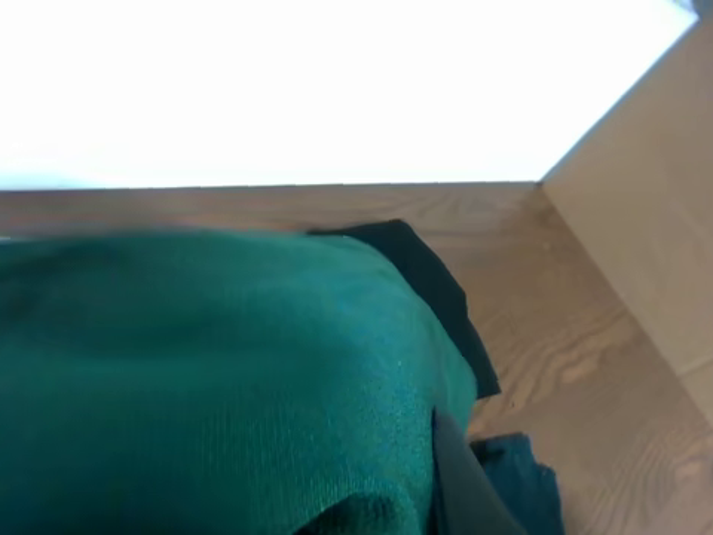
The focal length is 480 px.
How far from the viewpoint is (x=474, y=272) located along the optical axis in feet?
2.050

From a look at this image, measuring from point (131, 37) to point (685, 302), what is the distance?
0.778 m

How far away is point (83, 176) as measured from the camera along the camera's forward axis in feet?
1.428

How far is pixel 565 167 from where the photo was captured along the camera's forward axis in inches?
32.90

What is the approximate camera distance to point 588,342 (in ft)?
2.178

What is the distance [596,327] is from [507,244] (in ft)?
0.603

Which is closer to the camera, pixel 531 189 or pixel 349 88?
pixel 349 88

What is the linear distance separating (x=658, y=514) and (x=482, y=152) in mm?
511

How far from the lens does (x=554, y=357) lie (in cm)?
60.8

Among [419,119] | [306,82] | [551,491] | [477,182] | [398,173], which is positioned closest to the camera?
[551,491]

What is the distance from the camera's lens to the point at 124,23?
32.5 cm

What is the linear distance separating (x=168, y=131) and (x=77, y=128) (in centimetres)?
6.5

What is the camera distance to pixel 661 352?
0.733m

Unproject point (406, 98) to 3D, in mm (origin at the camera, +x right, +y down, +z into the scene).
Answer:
(54, -180, 513)

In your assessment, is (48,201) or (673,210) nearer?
(48,201)

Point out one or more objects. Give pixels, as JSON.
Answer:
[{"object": "green cloth", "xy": [184, 388]}]

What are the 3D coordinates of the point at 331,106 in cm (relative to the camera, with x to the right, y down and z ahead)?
(-2.3, -15.8, 47.6)

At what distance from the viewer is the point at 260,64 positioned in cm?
39.6
